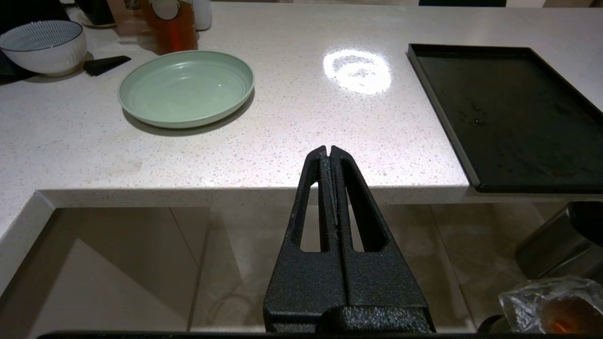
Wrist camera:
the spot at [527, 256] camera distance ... 47.1 in
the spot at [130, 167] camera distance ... 15.2 in
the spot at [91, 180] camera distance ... 14.6 in
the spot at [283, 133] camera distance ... 17.3 in
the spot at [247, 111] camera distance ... 18.6 in
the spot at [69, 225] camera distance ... 17.7 in
